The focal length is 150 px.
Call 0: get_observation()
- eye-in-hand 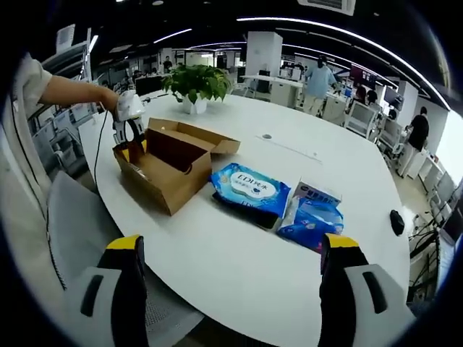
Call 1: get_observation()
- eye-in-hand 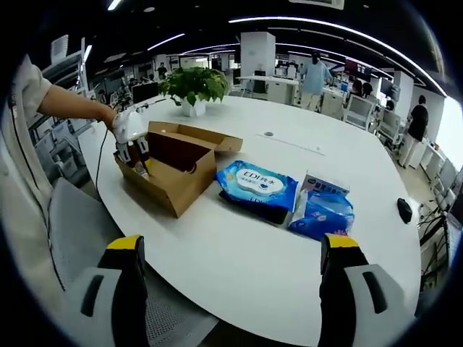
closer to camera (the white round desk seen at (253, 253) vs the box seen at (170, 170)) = white round desk
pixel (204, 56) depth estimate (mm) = 5137
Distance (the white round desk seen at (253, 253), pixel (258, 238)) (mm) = 34
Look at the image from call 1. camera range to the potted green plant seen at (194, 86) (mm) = 666
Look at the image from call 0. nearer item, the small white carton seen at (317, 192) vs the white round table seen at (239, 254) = white round table
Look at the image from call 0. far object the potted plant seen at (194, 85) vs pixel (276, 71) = pixel (276, 71)
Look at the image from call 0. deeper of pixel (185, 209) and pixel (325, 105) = pixel (325, 105)
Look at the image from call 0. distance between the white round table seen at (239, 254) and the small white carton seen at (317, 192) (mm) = 218
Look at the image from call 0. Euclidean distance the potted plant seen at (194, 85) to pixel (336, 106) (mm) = 2754
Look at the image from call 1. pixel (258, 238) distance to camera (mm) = 271
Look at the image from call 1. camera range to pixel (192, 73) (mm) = 606
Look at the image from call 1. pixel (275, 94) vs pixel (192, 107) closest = pixel (192, 107)
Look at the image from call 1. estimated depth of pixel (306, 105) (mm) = 2399
